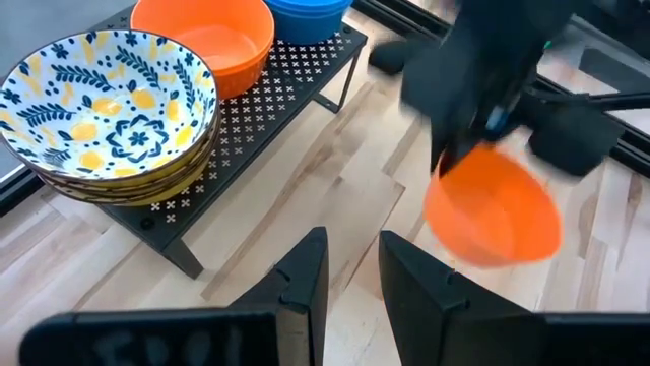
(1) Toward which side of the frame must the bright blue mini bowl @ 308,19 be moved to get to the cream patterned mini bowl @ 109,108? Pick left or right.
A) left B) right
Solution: A
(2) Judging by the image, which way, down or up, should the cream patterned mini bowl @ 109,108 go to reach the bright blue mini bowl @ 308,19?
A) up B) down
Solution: A
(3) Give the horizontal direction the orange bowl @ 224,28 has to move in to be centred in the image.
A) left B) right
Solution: B
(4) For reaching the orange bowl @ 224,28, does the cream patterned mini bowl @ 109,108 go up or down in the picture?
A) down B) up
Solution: B
